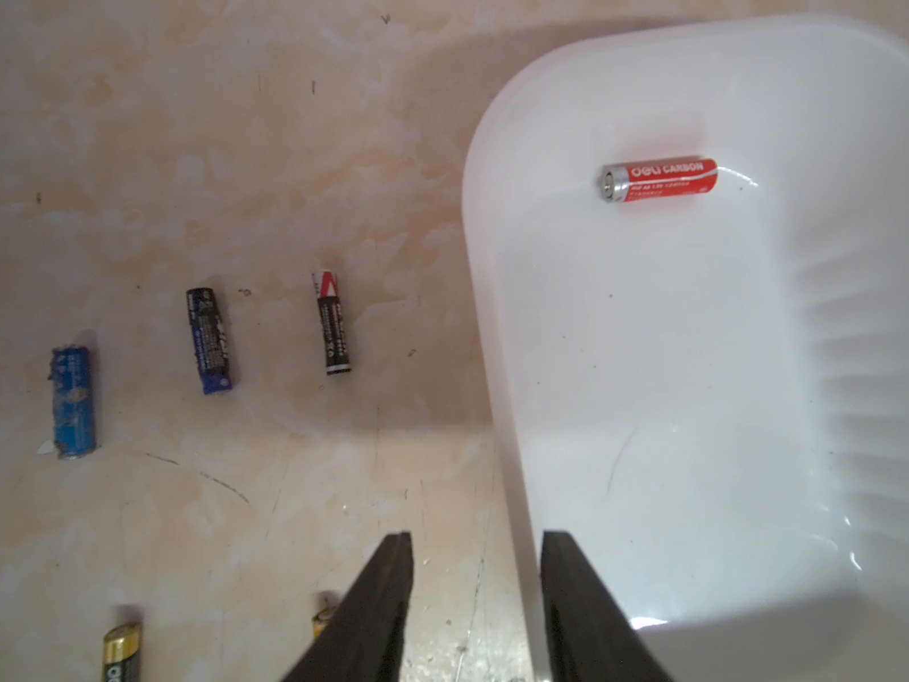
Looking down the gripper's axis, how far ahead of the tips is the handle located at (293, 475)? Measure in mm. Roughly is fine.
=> I don't see a handle.
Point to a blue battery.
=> (73, 404)
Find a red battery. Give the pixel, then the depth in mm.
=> (658, 179), 167 mm
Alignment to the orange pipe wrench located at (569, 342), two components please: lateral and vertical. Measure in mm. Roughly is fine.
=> I don't see the orange pipe wrench anywhere in the frame.
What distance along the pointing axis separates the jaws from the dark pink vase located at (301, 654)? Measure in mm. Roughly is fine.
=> This image doesn't seem to have a dark pink vase in it.
